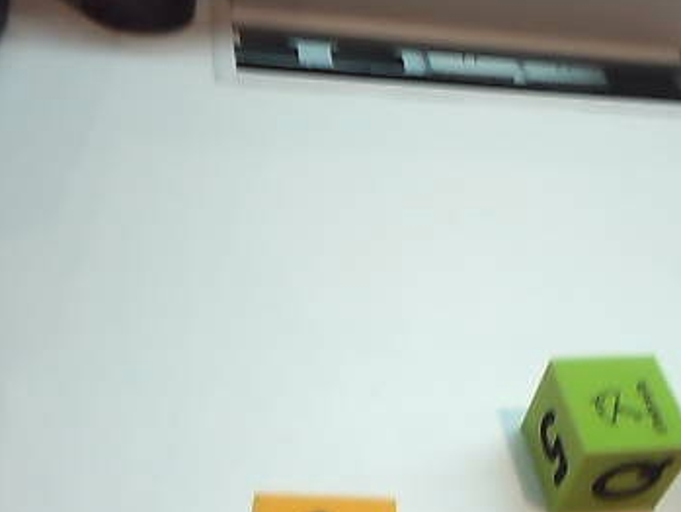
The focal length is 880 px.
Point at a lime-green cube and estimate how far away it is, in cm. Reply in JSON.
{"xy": [609, 434], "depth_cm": 36.3}
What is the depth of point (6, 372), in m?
0.38
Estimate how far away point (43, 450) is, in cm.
35.8
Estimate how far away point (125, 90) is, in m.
0.55
